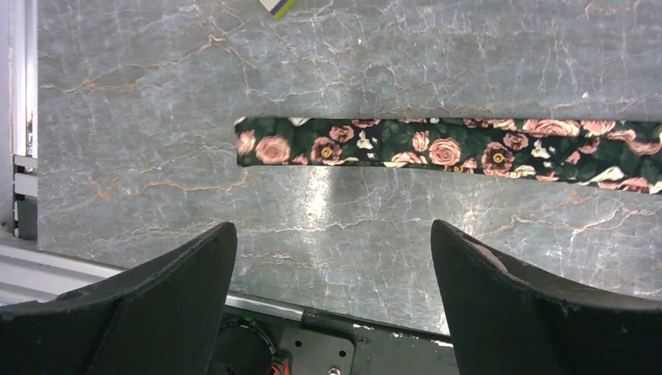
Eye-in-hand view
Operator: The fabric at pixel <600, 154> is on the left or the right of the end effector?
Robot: right
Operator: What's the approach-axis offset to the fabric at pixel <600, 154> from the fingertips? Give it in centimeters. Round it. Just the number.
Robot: 9
